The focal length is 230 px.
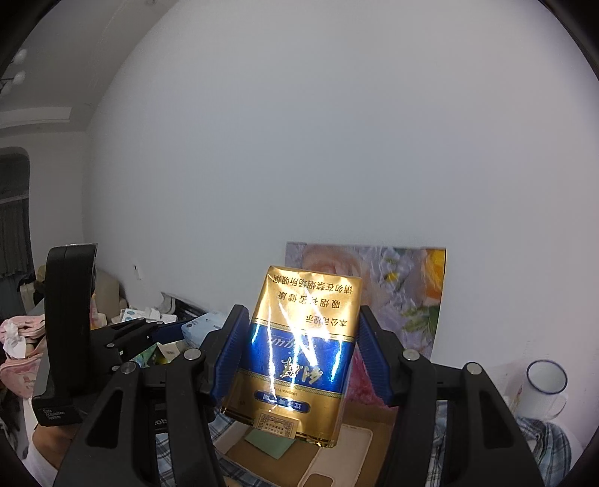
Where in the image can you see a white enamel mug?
(544, 389)

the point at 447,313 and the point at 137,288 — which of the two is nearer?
the point at 447,313

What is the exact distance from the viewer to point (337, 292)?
0.11 m

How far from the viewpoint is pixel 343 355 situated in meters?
0.10

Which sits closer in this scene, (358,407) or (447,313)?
(358,407)

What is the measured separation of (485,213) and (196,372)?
41.1 centimetres

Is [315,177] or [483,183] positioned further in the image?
[315,177]

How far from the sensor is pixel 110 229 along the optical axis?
1.02m

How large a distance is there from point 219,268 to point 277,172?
0.962ft

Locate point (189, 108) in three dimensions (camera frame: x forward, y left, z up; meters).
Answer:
(0.562, 0.339, 0.443)

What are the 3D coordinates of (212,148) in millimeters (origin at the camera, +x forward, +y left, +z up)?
(533, 225, 266)

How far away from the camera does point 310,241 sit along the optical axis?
43.9cm

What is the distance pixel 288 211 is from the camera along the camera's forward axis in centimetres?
45.4

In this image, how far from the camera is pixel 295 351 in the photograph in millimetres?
101

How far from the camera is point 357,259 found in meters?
0.38

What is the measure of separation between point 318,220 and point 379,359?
0.36 meters

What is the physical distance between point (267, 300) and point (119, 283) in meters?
1.42

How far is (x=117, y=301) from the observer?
1.01 meters
